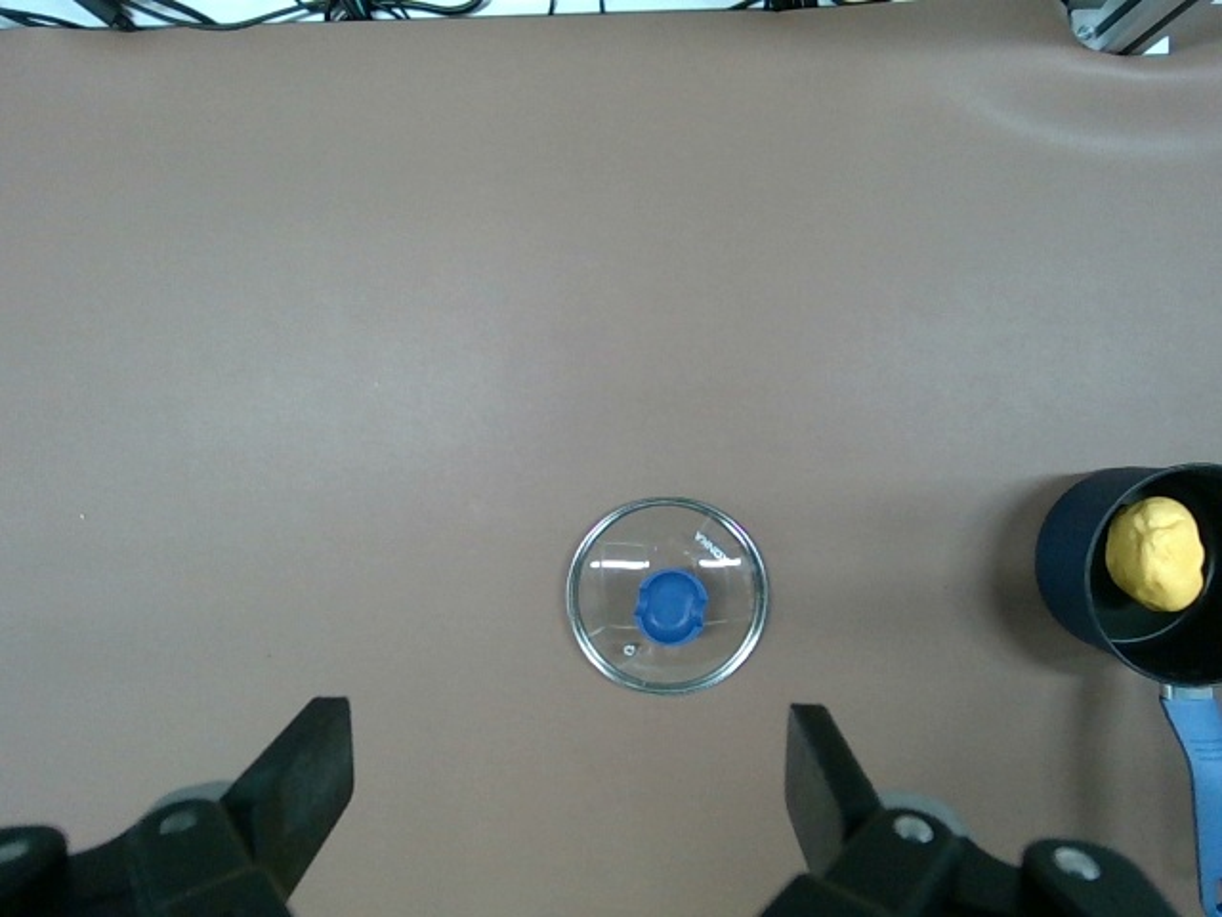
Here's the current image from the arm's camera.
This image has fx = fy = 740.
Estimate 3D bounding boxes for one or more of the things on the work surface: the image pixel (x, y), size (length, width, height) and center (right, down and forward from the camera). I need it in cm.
1. glass pot lid: [667, 595]; [16.9, 16.7, 5.3]; [4.9, 11.9, 61.8] cm

